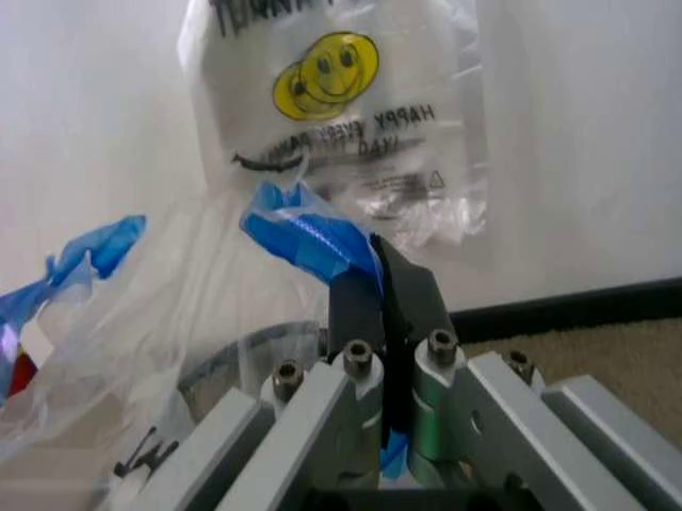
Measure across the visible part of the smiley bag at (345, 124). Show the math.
True span ≈ 31.2 cm
Opposite edges: (197, 124), (484, 124)
Span in the image = 484 - 197 = 287 px
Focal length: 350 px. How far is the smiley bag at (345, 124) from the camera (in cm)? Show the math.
Depth = focal length · true span / span in the image = 350 · 31.2 / 287 = 38.0 cm
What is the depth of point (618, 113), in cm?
40.4
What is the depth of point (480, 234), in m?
0.492
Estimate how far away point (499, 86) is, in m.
0.411
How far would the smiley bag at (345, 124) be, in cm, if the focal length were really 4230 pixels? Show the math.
Depth = focal length · true span / span in the image = 4230 · 31.2 / 287 = 459.8 cm
